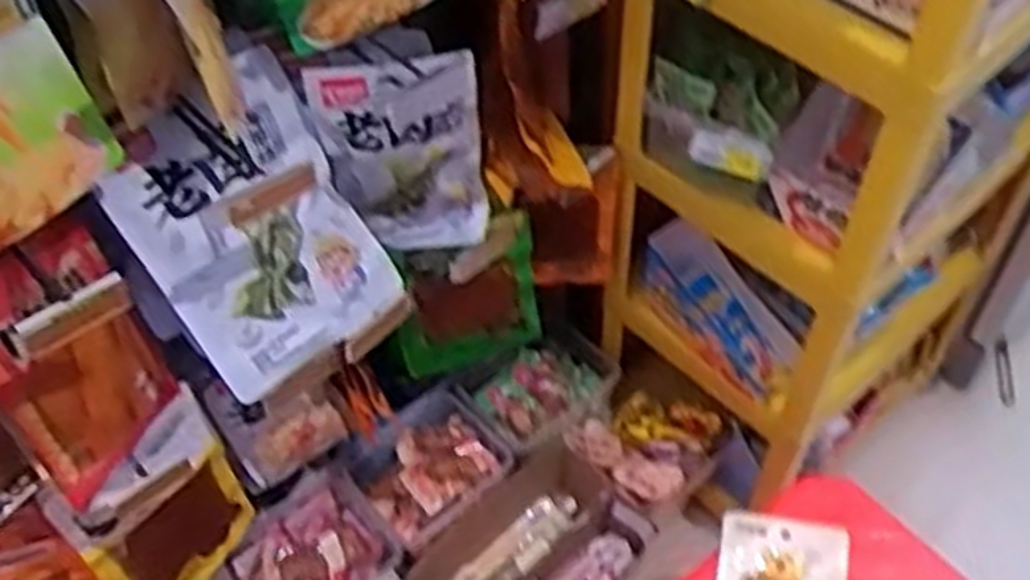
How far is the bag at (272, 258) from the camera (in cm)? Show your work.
Edge pixels: (188, 90), (356, 338)
Physical span ≈ 28.6 cm
Span in pixels = √((356 - 188)² + (338 - 90)²) = 300 px
Focal length ≈ 1050 px
Distance from the camera = focal length × physical span / span in pixels = 1050 × 28.6 / 300 = 100.1 cm
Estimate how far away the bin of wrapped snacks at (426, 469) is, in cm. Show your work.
Edge pixels: (372, 506), (476, 416)
Physical span ≈ 19.2 cm
Span in pixels = √((476 - 372)² + (506 - 416)²) = 138 px
Distance from the camera = focal length × physical span / span in pixels = 1050 × 19.2 / 138 = 146.1 cm
